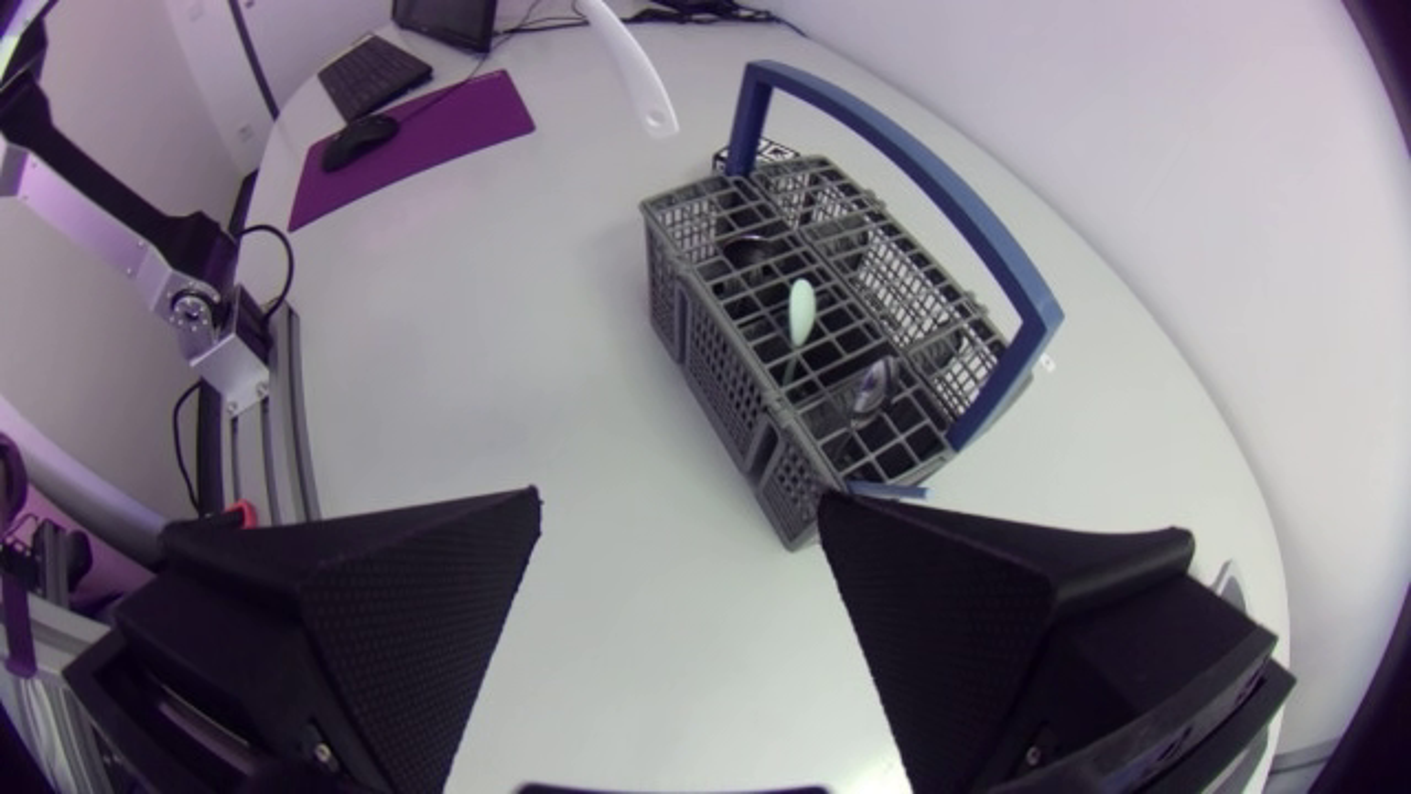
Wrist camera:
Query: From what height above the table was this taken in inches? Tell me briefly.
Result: The camera is 12 inches above the table.
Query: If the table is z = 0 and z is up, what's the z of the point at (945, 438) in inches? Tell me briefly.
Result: The point at (945, 438) is 5 inches above the table.
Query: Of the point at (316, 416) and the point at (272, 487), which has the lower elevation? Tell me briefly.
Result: Of the point at (316, 416) and the point at (272, 487), the point at (316, 416) is lower.
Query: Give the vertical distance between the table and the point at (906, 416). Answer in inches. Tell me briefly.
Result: Relative to the table, the height of the point at (906, 416) is 5 inches.
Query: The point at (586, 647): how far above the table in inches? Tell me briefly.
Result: The point at (586, 647) is 0 inches above the table.
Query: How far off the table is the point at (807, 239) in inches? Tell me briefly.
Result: Measured up from the table, the point at (807, 239) is at 5 inches.
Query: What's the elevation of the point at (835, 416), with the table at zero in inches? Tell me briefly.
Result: Relative to the table, the height of the point at (835, 416) is 5 inches.
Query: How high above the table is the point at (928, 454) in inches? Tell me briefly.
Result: Relative to the table, the height of the point at (928, 454) is 5 inches.
